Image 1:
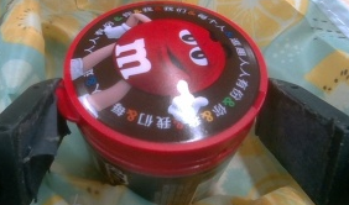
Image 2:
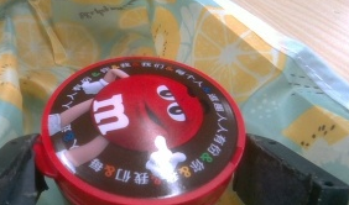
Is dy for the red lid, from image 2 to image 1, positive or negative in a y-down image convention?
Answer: negative
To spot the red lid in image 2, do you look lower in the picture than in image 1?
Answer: yes
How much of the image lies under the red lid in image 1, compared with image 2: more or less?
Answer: more
